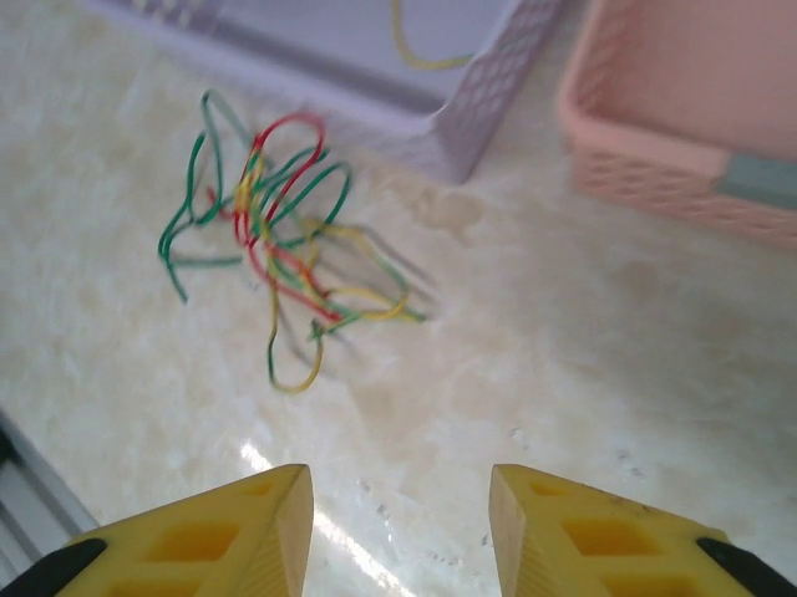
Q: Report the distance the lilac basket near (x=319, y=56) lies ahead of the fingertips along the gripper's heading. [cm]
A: approximately 30 cm
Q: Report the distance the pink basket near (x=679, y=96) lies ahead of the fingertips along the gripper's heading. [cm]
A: approximately 21 cm
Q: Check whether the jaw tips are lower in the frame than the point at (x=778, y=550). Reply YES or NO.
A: NO
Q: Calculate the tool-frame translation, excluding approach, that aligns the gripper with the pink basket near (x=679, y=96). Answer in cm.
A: 15 cm right and 6 cm up
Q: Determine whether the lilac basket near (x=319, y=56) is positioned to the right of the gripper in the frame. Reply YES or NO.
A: NO
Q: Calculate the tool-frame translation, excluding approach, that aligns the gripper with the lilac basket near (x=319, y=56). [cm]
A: 5 cm left and 8 cm up
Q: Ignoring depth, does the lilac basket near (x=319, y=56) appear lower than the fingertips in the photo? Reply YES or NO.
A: NO
